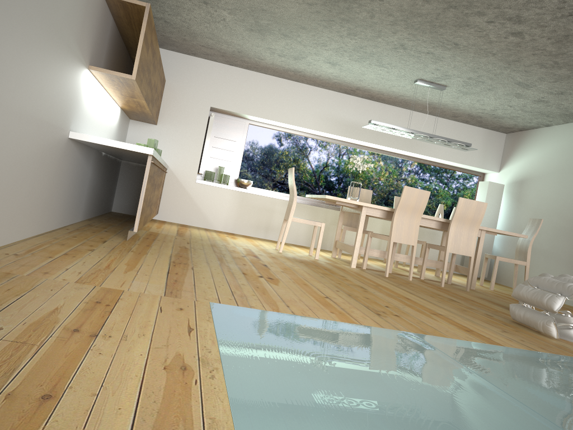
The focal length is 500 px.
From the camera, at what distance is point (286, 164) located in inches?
316

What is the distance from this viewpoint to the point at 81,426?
105 centimetres

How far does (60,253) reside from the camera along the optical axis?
9.89 ft

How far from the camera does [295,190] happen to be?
5.86 m

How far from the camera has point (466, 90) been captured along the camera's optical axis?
20.9ft

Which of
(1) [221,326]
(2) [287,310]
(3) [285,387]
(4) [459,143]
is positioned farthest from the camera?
(4) [459,143]

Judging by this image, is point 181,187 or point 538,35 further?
point 181,187

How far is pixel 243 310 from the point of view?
7.99ft

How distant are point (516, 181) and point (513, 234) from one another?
230 cm

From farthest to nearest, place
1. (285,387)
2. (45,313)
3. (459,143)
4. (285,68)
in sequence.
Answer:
(285,68)
(459,143)
(45,313)
(285,387)

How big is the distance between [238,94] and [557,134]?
4.67 metres

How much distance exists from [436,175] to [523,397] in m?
6.98

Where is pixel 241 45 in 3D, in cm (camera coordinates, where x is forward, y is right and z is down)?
(630, -57, -197)

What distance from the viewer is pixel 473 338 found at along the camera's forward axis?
2.87 meters

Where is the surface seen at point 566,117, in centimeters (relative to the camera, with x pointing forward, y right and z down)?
(669, 377, -112)

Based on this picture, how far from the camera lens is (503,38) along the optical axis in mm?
4573

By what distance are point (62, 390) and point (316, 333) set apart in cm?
127

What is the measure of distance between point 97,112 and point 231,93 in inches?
114

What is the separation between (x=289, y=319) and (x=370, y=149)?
619cm

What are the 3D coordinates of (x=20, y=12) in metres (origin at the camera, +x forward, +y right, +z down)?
(2.50, -1.34, -0.94)

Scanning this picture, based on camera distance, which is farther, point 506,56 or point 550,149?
point 550,149

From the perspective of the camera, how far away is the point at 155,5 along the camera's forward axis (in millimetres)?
5479

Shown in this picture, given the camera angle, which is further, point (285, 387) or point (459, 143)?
point (459, 143)
